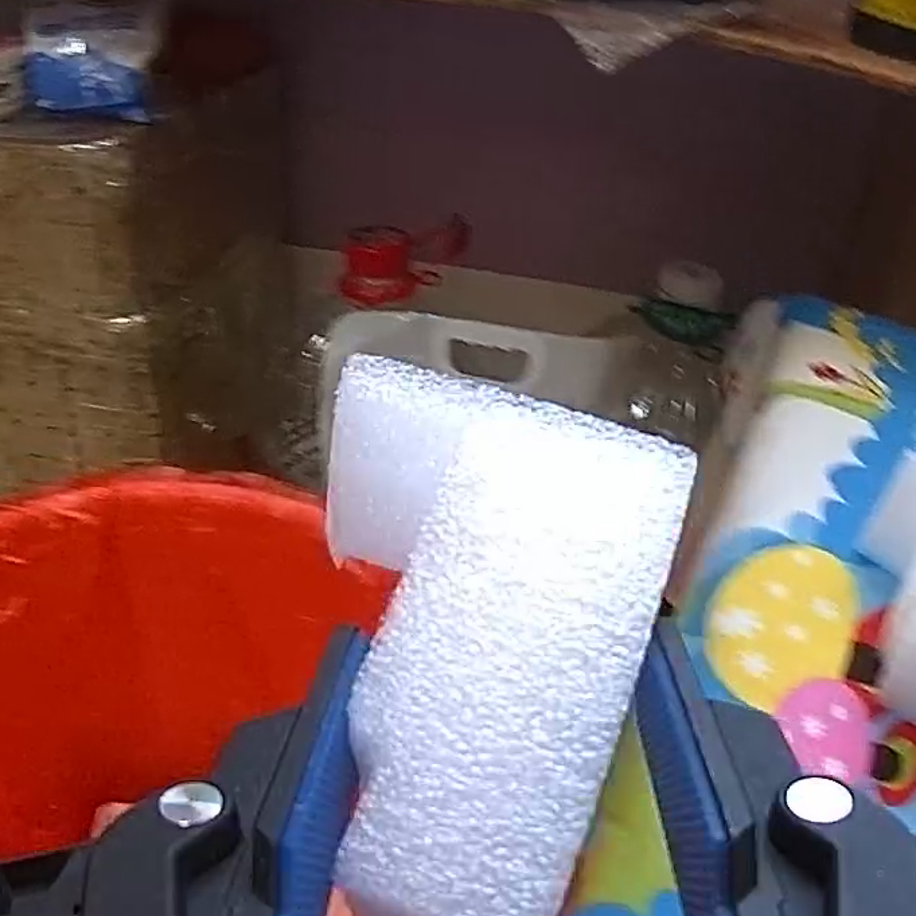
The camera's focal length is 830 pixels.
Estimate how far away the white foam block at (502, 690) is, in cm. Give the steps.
Physical size ≈ 3.3 cm
Endpoints: (372, 647), (618, 729)
Size in pixels = √((618 - 372)² + (729 - 647)²) = 259 px
Distance = focal length × physical size / size in pixels = 830 × 3.3 / 259 = 10.6 cm
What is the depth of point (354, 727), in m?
0.10
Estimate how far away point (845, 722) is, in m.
0.25
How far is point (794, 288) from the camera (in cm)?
83.0
